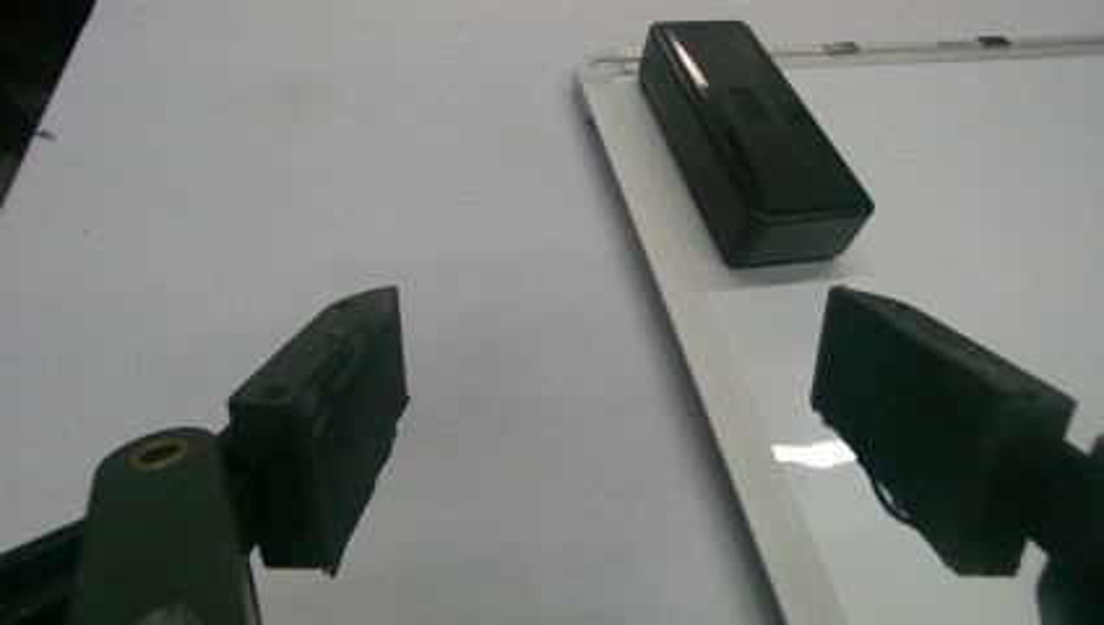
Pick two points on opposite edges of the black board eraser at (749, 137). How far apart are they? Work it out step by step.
Physical span ≈ 5.4 cm
Edges: (683, 169), (805, 111)
Span in the image = √((805 - 683)² + (169 - 111)²) = 135 px
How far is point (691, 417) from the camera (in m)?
0.186
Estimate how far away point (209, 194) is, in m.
0.223
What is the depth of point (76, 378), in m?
0.174
